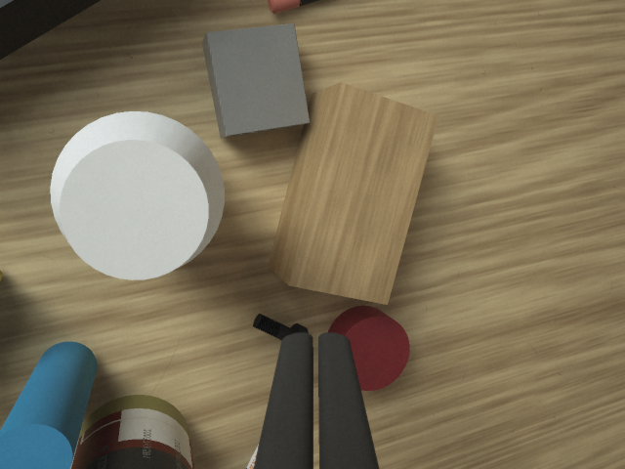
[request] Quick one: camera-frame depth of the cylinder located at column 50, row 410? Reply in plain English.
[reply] Measured from the camera, the cylinder located at column 50, row 410 is 7.1 inches away.
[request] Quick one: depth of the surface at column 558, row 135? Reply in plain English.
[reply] Measured from the camera, the surface at column 558, row 135 is 12.2 inches away.
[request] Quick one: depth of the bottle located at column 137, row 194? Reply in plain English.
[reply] Measured from the camera, the bottle located at column 137, row 194 is 4.2 inches away.
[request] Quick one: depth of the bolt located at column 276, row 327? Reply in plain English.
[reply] Measured from the camera, the bolt located at column 276, row 327 is 10.3 inches away.
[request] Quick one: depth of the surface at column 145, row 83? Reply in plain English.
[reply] Measured from the camera, the surface at column 145, row 83 is 9.3 inches away.
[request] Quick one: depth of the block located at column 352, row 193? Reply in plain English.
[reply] Measured from the camera, the block located at column 352, row 193 is 9.0 inches away.
